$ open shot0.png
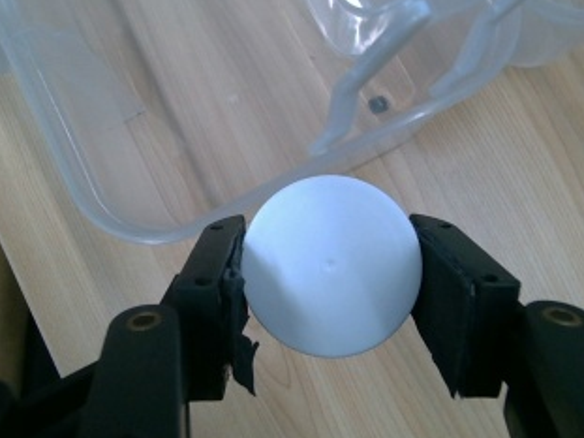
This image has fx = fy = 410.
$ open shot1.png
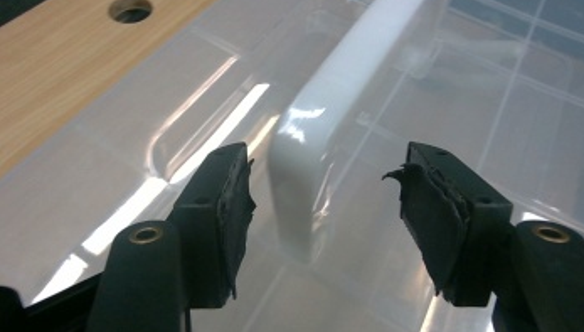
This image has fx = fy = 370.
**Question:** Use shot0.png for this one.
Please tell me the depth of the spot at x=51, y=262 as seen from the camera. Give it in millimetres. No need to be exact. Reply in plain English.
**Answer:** About 250 millimetres.

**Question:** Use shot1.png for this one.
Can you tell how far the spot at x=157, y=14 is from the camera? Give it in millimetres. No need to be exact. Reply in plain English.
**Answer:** The spot at x=157, y=14 sits about 430 millimetres away.

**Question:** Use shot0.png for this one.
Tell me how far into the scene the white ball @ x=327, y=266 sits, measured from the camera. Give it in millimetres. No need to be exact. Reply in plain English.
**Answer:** Depth: 79 millimetres.

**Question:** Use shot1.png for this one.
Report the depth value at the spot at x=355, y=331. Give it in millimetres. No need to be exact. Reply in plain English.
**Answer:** Around 266 millimetres.

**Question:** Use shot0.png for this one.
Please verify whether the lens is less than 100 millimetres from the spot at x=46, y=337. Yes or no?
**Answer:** No

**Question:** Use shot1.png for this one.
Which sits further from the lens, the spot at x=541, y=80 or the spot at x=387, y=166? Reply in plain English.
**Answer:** That would be the spot at x=541, y=80.

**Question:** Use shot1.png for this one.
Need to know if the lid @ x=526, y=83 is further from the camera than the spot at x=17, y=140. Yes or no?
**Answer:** Yes

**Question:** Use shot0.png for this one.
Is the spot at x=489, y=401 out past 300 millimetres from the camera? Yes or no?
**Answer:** No

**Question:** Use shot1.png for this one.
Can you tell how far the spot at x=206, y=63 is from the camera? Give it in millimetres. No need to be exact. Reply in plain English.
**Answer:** That's 395 millimetres.

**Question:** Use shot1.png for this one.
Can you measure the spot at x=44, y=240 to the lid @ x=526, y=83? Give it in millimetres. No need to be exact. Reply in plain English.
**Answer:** About 490 millimetres.

